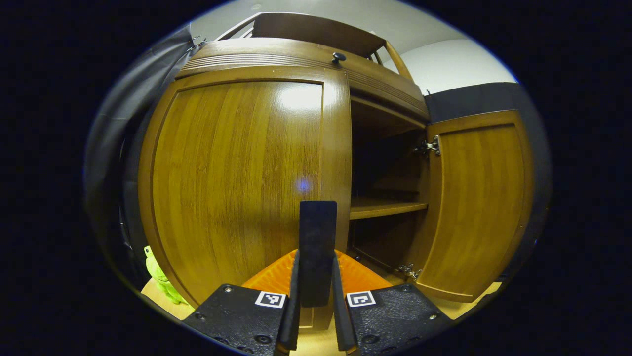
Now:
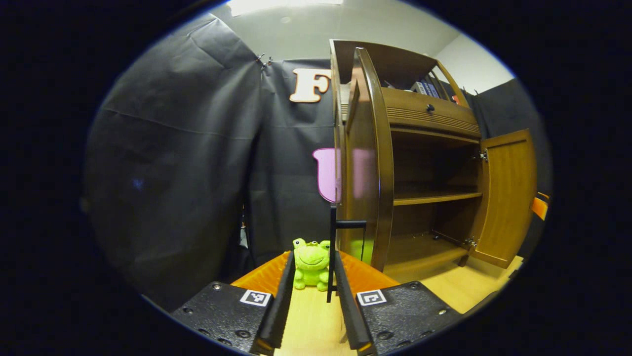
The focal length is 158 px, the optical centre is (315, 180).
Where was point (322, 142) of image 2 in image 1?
hidden
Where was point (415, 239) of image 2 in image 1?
hidden
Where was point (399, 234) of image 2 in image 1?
hidden
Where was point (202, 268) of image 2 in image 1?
out of view
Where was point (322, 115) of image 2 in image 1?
hidden
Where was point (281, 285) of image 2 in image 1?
on the gripper
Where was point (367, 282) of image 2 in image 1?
on the gripper
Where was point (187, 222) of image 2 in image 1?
out of view
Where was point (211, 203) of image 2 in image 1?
out of view
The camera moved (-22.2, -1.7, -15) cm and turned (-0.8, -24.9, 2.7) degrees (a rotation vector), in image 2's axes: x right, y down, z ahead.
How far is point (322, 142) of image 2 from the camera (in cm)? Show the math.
In image 1: hidden, so can't triangulate
Depth: about 70.5 cm
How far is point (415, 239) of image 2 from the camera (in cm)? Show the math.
In image 1: hidden, so can't triangulate
Depth: about 61.3 cm
